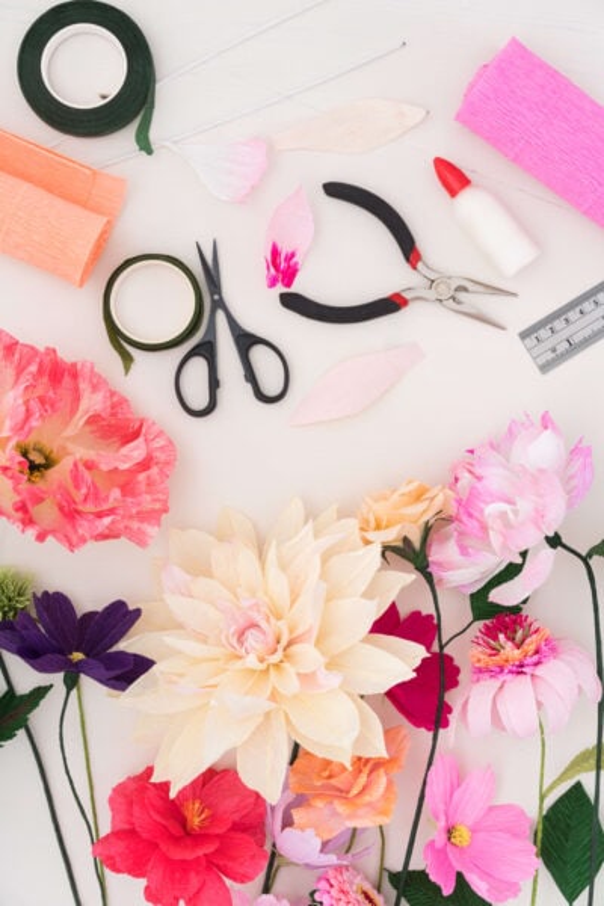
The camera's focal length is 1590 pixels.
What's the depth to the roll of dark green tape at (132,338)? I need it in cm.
91.0
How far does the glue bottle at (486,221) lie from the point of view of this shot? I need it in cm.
89.2
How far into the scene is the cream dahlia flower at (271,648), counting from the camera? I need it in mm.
837
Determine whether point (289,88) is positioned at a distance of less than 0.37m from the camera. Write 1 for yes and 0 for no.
0
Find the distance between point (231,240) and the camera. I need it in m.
0.918
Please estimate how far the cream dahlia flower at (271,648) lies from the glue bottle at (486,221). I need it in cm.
26.8
